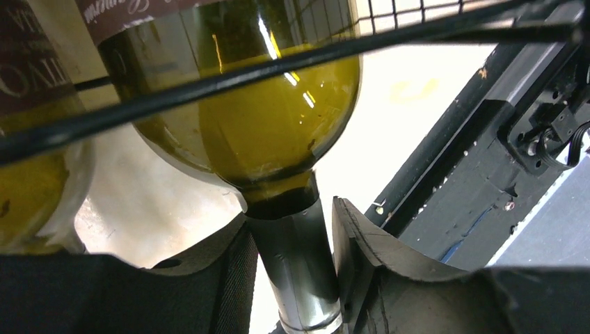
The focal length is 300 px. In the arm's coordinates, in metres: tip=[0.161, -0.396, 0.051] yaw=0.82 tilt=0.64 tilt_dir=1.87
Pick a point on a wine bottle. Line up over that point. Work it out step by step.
Wine bottle: pixel (44, 181)
Going straight down, the gripper lands at: (278, 181)
Gap right in the image: about -0.088 m
Gap up in the image: about 0.036 m
Image right, in the arm's axes = (cos(yaw), sin(yaw)) = (cos(0.82), sin(0.82)) = (0.682, 0.731)
Image up, in the arm's axes = (-sin(yaw), cos(yaw)) = (-0.731, 0.682)
Move = gap right * image right + gap up * image up = -0.088 * (0.682, 0.731) + 0.036 * (-0.731, 0.682) = (-0.086, -0.040) m
Target = tip + move = (0.161, -0.396) + (-0.086, -0.040) = (0.075, -0.436) m
Length of the move = sqrt((-0.086)^2 + (-0.040)^2) = 0.095 m
Lined up before moving (within 0.02 m)? 0.095 >= 0.02, so no
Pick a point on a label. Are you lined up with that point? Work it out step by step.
Label: pixel (35, 83)
Going straight down, the gripper lands at: (278, 181)
Gap right in the image: about -0.084 m
Gap up in the image: about 0.062 m
Image right, in the arm's axes = (cos(yaw), sin(yaw)) = (cos(0.82), sin(0.82)) = (0.682, 0.731)
Image up, in the arm's axes = (-sin(yaw), cos(yaw)) = (-0.731, 0.682)
Move = gap right * image right + gap up * image up = -0.084 * (0.682, 0.731) + 0.062 * (-0.731, 0.682) = (-0.103, -0.019) m
Target = tip + move = (0.161, -0.396) + (-0.103, -0.019) = (0.058, -0.415) m
Length of the move = sqrt((-0.103)^2 + (-0.019)^2) = 0.105 m
Lined up (within 0.02 m)? 0.105 >= 0.02, so no
